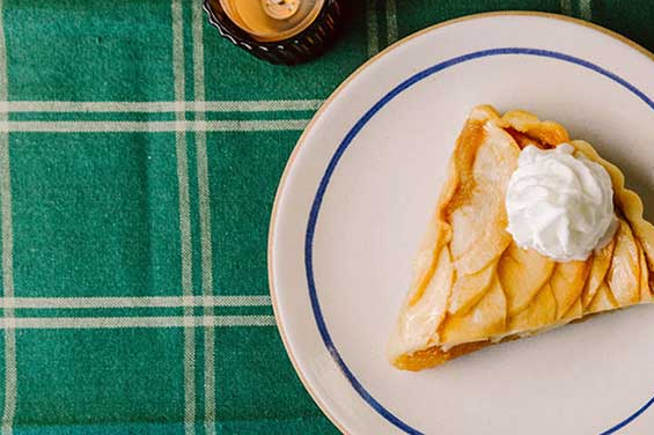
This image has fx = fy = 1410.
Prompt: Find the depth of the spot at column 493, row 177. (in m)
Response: Depth: 0.614 m.

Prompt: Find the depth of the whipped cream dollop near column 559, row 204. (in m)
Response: Depth: 0.585 m.

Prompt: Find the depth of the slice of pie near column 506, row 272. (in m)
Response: Depth: 0.604 m.

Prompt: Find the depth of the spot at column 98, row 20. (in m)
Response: Depth: 0.655 m.

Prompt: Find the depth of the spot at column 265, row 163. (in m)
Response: Depth: 0.651 m.

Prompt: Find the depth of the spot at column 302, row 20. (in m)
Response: Depth: 0.642 m.

